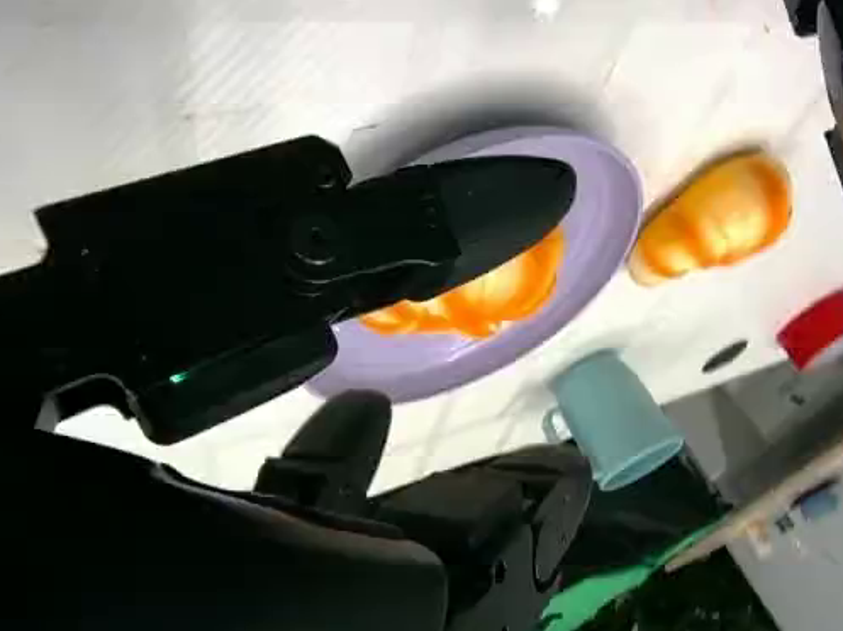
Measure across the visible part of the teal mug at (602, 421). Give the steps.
Actual size ≈ 11.3 cm
Edge pixels: (564, 372), (644, 475)
Apparent size = √((644 - 564)² + (475 - 372)²) = 130 px
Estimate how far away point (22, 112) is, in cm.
19.2
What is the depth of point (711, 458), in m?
1.982
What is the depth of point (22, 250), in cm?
23.1
